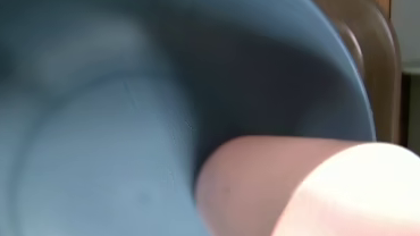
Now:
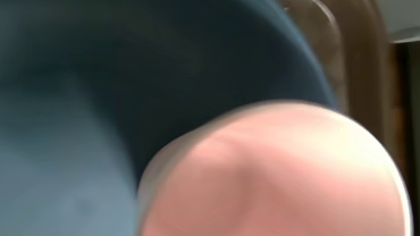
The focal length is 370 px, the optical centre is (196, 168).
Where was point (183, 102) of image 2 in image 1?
[241, 111]
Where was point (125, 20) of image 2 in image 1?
[205, 37]
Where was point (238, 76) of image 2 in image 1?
[291, 93]
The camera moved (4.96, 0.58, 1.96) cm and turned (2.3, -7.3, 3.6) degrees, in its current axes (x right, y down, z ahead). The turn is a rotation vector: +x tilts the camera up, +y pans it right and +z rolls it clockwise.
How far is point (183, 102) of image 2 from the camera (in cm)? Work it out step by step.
Match in image 1: (241, 111)
Lens distortion: small
With the camera's turn undone = (241, 111) rotated by (-2.3, 7.3, -3.6) degrees = (286, 121)
Shift in x = 286 - 183 = 103 px
Pixels from centre = 286 - 196 = 90 px
Depth = (focal length * move right - pixels from centre * move ahead) / shift = (370 * 4.96 - 90 * 1.96) / 103 = (1835.2 - 176.4) / 103 = 1658.8 / 103 = 16.1 cm
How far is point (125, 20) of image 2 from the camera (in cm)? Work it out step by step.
Match in image 1: (205, 37)
Lens distortion: small
With the camera's turn undone = (205, 37) rotated by (-2.3, 7.3, -3.6) degrees = (244, 51)
Shift in x = 244 - 125 = 119 px
Pixels from centre = 244 - 196 = 48 px
Depth = (focal length * move right - pixels from centre * move ahead) / shift = (370 * 4.96 - 48 * 1.96) / 119 = (1835.2 - 94.08) / 119 = 1741.12 / 119 = 14.6 cm
